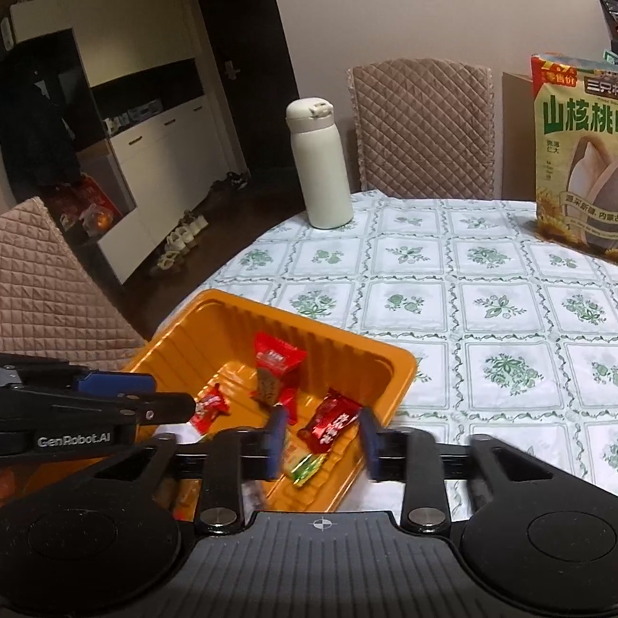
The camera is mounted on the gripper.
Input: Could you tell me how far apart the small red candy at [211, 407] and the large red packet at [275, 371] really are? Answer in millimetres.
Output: 75 mm.
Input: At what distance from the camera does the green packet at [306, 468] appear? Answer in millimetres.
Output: 243 mm.
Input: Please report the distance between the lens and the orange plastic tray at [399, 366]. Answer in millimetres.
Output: 225 mm.
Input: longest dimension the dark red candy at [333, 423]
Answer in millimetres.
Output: 49 mm.
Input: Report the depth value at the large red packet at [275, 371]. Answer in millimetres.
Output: 262 mm.
